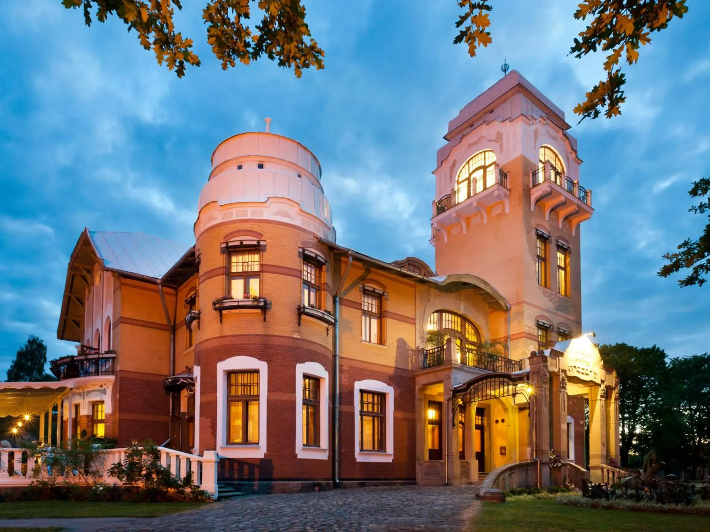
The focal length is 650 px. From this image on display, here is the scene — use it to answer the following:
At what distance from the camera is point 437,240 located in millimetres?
31316

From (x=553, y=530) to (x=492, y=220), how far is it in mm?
20114

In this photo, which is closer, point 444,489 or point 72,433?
point 444,489

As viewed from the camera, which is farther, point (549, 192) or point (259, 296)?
point (549, 192)

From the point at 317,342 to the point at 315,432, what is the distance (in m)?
2.77

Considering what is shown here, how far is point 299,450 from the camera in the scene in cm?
1902

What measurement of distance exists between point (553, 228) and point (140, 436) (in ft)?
61.6

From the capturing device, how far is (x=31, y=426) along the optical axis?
4325 cm

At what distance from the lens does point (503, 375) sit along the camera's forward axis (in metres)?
20.5

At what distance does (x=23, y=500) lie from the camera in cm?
1537

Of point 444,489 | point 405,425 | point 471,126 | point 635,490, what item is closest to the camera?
point 635,490

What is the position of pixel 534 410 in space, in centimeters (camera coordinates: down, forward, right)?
(419, 1887, 519)

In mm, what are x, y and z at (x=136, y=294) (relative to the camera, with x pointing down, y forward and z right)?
(1053, 24025, -8029)

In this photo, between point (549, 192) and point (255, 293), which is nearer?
point (255, 293)

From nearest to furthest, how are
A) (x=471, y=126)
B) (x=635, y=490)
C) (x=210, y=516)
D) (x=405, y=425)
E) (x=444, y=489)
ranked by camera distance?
(x=210, y=516), (x=635, y=490), (x=444, y=489), (x=405, y=425), (x=471, y=126)

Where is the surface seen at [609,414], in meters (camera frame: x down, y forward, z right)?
(5.38, 23.66, 9.26)

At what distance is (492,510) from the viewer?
40.4 feet

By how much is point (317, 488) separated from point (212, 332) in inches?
221

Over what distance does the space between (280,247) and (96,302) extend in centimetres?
1181

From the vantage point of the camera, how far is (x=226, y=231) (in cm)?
1995

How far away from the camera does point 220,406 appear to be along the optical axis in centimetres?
1879

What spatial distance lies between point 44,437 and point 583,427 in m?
23.4

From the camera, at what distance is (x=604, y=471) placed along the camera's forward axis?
20710 mm
